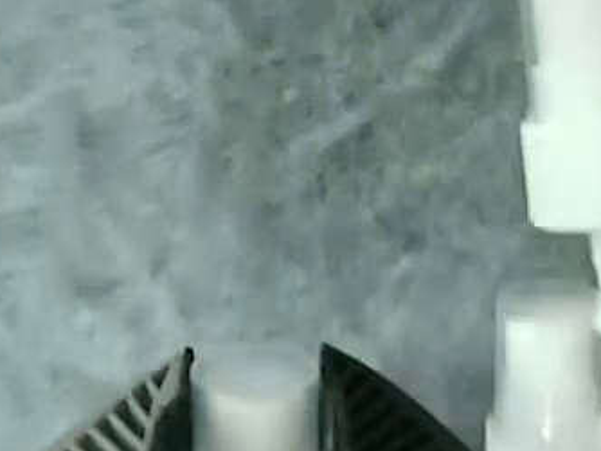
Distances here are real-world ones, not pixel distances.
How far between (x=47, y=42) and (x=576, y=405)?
10.0 cm

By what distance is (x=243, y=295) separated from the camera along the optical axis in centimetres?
14.0

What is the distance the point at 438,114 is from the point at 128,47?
0.164 feet

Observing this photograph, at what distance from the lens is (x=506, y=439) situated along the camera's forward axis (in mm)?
131

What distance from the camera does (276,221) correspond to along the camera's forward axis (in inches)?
5.37

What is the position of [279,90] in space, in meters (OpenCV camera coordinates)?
(-0.003, -0.021, 0.131)

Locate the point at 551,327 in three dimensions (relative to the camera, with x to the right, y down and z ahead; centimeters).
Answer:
(3.8, 1.6, 12.3)

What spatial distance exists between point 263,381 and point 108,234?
0.123ft

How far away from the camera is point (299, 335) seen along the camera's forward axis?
0.466ft

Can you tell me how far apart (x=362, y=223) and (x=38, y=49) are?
59mm

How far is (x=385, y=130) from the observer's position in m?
0.132

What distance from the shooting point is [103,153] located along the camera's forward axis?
0.442 feet

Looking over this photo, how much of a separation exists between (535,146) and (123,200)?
67 mm

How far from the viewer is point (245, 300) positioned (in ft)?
0.461

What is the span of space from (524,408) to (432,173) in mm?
41

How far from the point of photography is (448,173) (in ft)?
0.438

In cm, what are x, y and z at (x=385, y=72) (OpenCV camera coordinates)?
(1.3, -2.4, 13.0)

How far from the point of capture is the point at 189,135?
133 millimetres
